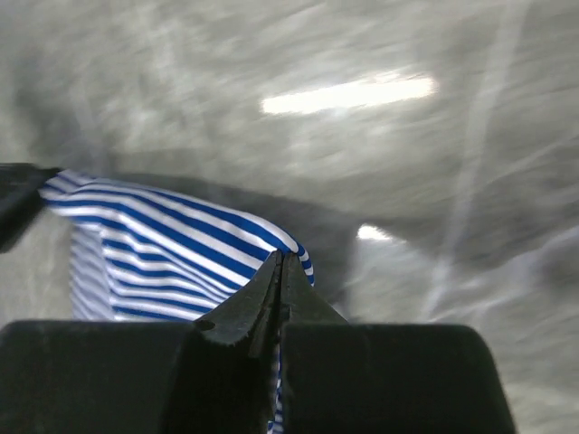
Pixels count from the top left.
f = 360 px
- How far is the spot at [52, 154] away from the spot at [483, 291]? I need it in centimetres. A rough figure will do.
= 34
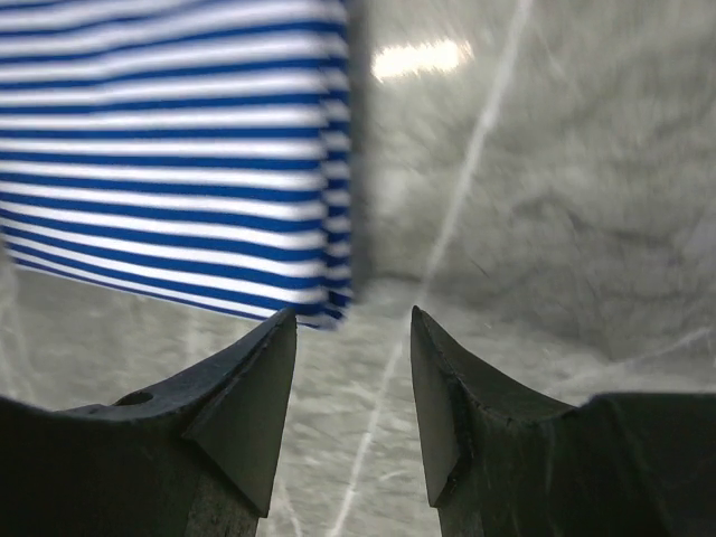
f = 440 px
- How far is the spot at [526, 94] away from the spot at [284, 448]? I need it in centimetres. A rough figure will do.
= 20
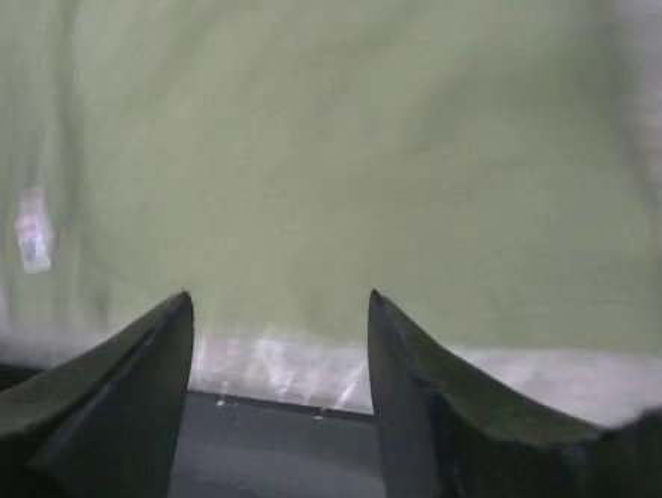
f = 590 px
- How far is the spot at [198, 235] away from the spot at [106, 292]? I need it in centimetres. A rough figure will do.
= 11
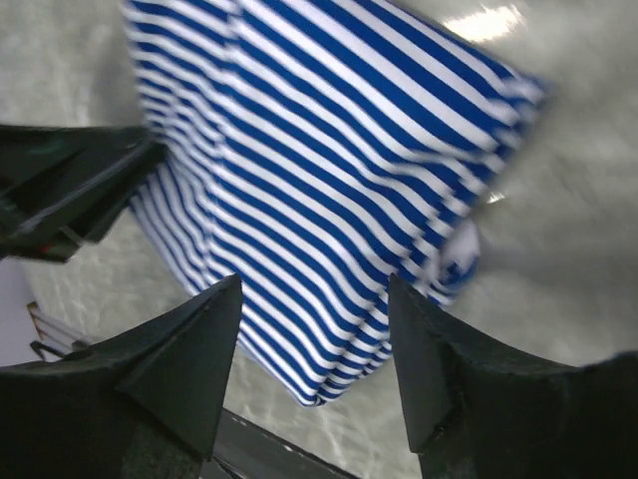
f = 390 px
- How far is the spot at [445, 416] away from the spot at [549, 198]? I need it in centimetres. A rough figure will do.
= 9
